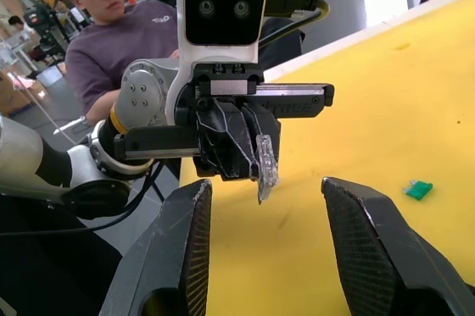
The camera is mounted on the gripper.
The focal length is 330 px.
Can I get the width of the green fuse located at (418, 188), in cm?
Around 1.8 cm across.
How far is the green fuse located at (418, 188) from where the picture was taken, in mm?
Maybe 276 mm.
